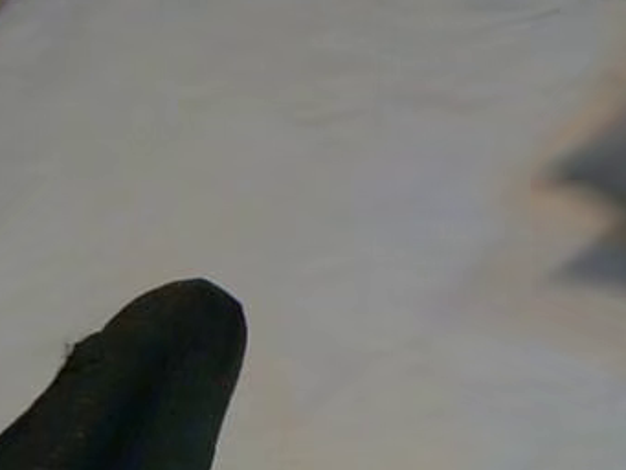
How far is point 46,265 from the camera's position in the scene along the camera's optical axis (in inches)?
20.64

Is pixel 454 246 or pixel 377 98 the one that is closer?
pixel 454 246

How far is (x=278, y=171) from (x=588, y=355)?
0.28 metres

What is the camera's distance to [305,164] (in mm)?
561

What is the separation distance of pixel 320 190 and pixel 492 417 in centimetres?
23.7

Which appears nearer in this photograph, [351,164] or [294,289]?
[294,289]

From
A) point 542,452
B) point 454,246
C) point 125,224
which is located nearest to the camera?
point 542,452

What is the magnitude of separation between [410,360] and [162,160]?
310 millimetres

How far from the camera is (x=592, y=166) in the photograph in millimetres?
339

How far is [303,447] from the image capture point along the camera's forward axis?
350mm

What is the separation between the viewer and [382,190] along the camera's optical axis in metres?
0.51

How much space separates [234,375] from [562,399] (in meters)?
0.27

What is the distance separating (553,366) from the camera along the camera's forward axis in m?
0.35

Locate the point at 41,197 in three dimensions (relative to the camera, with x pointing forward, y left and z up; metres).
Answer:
(0.600, 0.202, 0.027)

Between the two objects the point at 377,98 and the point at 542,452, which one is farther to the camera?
the point at 377,98

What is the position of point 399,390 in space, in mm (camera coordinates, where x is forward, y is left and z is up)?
(364, -42, -76)

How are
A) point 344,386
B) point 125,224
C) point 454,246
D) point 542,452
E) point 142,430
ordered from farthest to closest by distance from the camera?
point 125,224 → point 454,246 → point 344,386 → point 542,452 → point 142,430

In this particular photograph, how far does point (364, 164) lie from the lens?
0.54 meters

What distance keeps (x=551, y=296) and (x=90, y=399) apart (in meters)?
0.35

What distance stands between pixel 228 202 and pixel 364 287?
0.15 metres

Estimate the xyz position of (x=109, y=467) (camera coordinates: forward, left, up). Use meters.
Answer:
(0.066, 0.017, -0.020)

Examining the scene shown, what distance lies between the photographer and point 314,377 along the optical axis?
38.4 centimetres

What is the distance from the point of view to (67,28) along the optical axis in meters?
0.92
